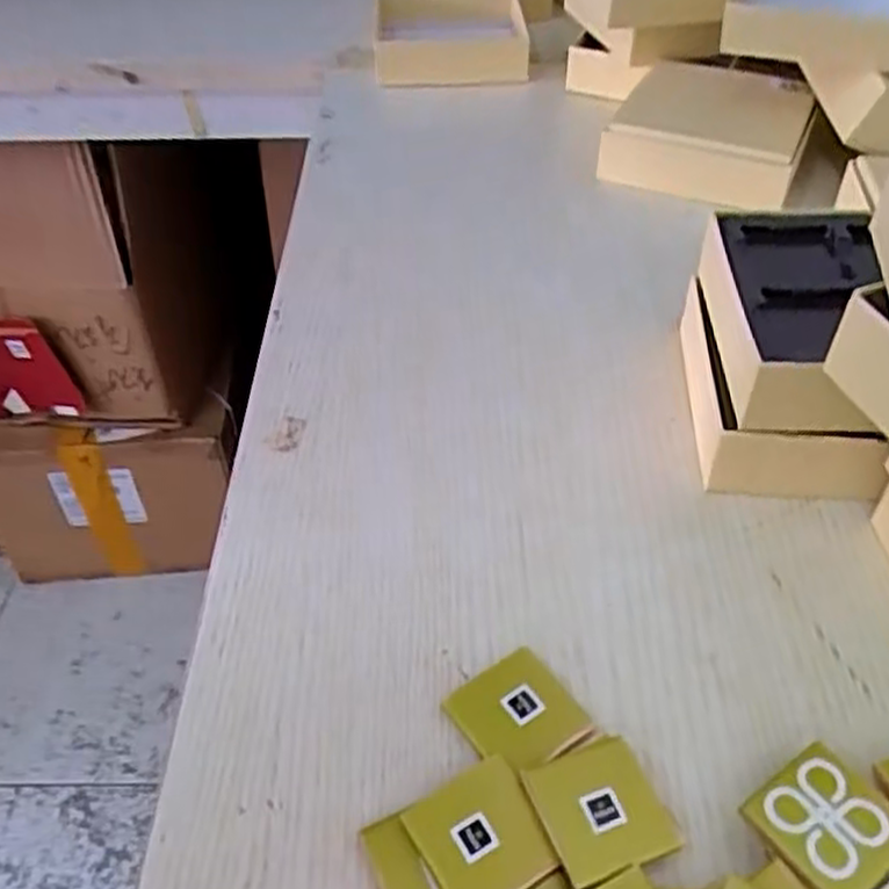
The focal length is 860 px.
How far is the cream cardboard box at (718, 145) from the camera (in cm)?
53.7
